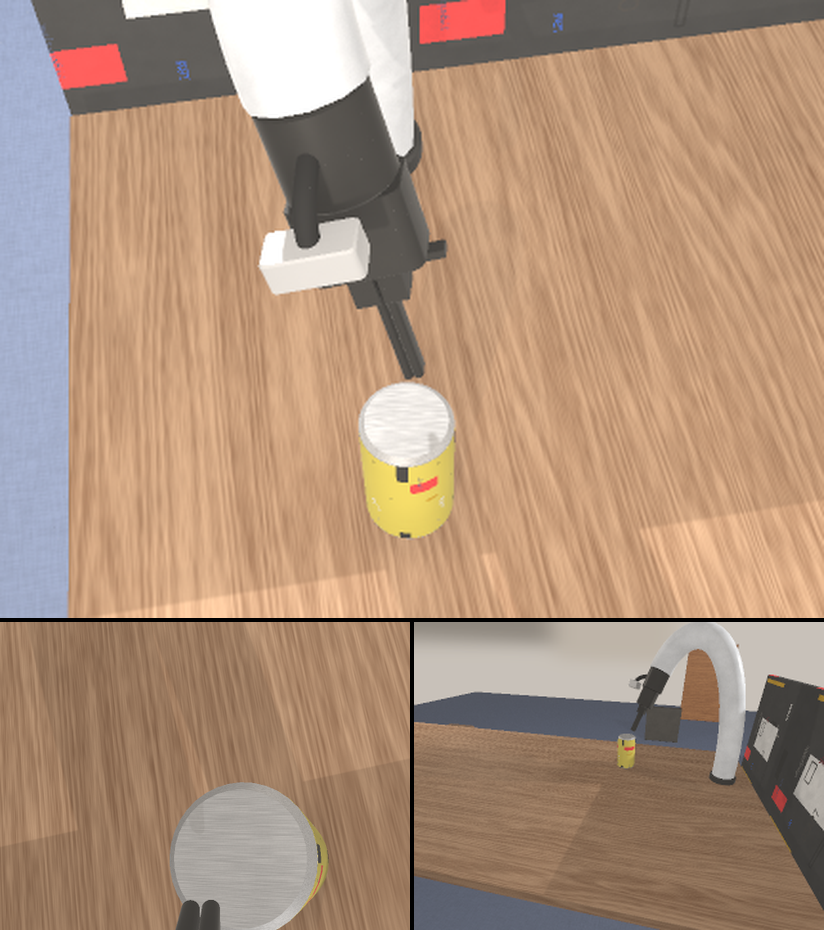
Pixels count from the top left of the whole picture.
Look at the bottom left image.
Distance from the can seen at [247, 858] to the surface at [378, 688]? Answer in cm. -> 18.6
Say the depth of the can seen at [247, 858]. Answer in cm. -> 16.3
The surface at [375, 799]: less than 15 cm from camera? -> no
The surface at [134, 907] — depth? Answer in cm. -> 30.7
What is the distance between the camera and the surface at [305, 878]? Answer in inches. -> 6.1
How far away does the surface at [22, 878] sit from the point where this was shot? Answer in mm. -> 347
